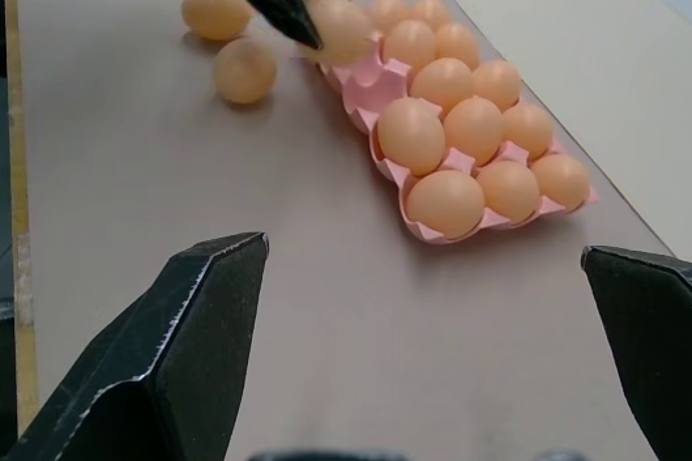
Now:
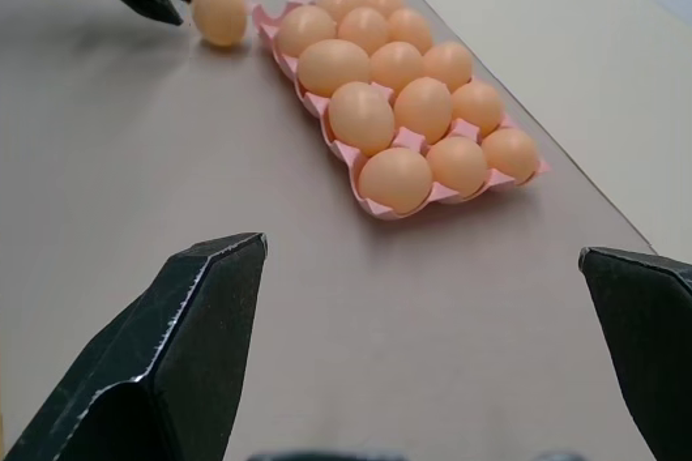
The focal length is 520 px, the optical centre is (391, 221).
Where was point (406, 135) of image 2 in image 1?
[457, 156]
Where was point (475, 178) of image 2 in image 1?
[527, 205]
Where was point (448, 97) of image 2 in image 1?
[499, 118]
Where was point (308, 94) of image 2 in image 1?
[357, 108]
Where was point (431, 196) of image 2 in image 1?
[482, 222]
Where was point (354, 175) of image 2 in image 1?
[403, 197]
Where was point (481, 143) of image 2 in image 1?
[531, 167]
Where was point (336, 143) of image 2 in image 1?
[385, 161]
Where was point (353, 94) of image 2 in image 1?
[404, 111]
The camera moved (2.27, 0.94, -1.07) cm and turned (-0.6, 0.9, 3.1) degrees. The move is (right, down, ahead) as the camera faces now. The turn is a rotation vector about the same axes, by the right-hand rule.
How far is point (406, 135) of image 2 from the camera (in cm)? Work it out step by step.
Same point in image 1: (457, 156)
Lens distortion: small
Without the rotation = (457, 156) rotated by (0.6, -0.9, -3.1) degrees = (445, 147)
Shift in x = 445 - 406 = 39 px
Pixels from centre = 445 - 391 = 54 px
Depth = (focal length * move right - pixels from centre * move ahead) / shift = (520 * 2.27 - 54 * (-1.07)) / 39 = (1180.4 - (-57.78)) / 39 = 1238.18 / 39 = 31.7 cm
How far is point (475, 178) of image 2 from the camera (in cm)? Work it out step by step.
Same point in image 1: (527, 205)
Lens distortion: small
Without the rotation = (527, 205) rotated by (0.6, -0.9, -3.1) degrees = (517, 193)
Shift in x = 517 - 475 = 42 px
Pixels from centre = 517 - 391 = 126 px
Depth = (focal length * move right - pixels from centre * move ahead) / shift = (520 * 2.27 - 126 * (-1.07)) / 42 = (1180.4 - (-134.82)) / 42 = 1315.22 / 42 = 31.3 cm
